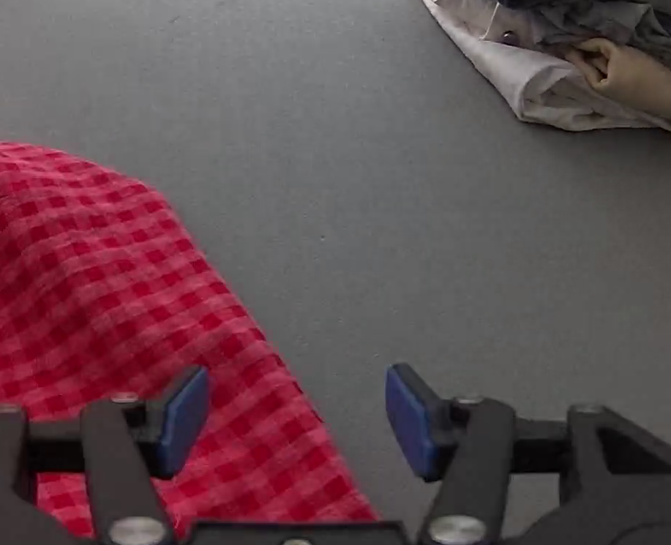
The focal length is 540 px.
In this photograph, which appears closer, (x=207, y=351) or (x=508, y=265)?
(x=207, y=351)

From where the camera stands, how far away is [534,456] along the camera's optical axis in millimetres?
89

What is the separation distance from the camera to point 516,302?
0.292 m

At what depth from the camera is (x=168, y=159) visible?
12.08 inches

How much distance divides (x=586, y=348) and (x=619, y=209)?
134 mm

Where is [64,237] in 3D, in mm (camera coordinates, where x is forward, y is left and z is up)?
(186, 101, 12)

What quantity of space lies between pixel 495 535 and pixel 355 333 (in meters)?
0.204

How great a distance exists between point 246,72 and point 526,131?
215 millimetres

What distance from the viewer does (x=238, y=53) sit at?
0.383 m

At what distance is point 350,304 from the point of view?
10.72 inches

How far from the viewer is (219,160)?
1.028 ft

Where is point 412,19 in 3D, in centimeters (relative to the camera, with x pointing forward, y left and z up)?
(46.7, -7.4, 23.4)

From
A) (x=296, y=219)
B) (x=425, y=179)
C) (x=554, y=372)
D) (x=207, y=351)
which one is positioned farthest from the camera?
(x=425, y=179)

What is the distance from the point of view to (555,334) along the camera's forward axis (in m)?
0.285

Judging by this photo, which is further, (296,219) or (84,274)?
(296,219)

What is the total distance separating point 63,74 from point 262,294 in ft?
0.760

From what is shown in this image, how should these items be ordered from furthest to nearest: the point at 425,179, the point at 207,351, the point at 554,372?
the point at 425,179, the point at 554,372, the point at 207,351

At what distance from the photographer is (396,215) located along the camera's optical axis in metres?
0.313

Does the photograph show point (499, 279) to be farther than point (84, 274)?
Yes

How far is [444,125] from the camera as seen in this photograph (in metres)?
0.375

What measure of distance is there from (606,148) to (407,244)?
0.227 metres

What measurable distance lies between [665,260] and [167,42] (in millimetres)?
404

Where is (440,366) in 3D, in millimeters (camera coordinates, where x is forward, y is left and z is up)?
(261, -51, -46)
